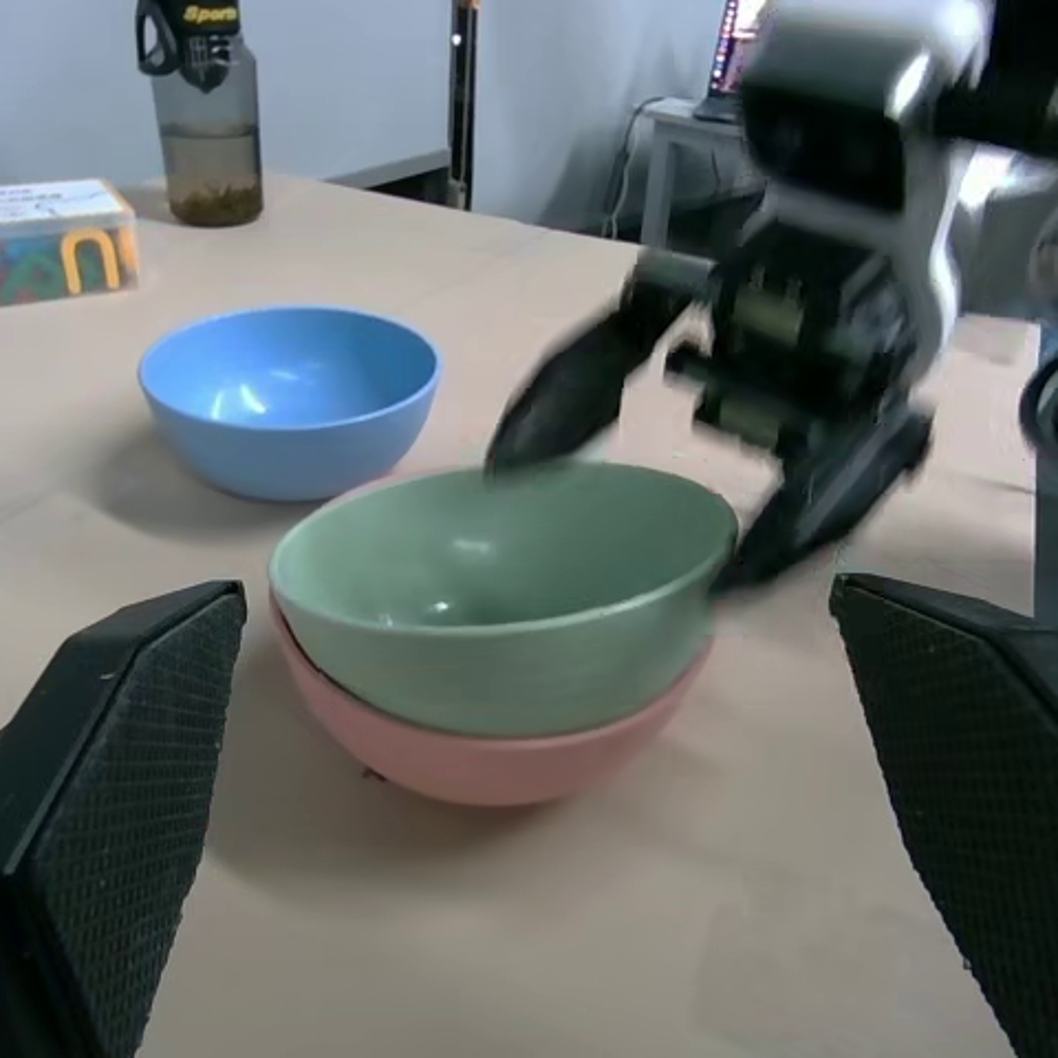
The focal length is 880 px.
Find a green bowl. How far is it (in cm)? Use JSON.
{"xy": [545, 629], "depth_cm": 19.7}
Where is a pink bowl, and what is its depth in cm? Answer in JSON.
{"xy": [492, 772], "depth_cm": 22.2}
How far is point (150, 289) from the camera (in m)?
0.638
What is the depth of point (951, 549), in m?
0.380
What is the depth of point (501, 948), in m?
0.225
